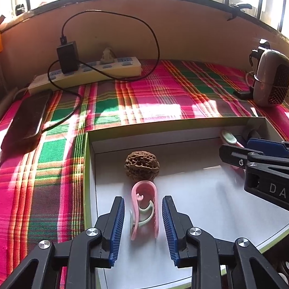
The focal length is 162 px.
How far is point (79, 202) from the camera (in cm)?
14.6
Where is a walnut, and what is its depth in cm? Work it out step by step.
Position in the image: (142, 167)
Opposite edges: (124, 168), (159, 165)
Size in pixels = √((159 - 124)² + (168 - 165)²) = 35 px
Actual size ≈ 3.2 cm
Distance = focal length · actual size / size in pixels = 162 · 3.2 / 35 = 14.8 cm
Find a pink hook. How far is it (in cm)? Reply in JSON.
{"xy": [144, 210], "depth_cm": 12.7}
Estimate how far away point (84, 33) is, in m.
0.302
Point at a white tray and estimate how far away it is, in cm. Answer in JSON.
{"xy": [234, 199], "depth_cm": 14.6}
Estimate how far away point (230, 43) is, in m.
0.355
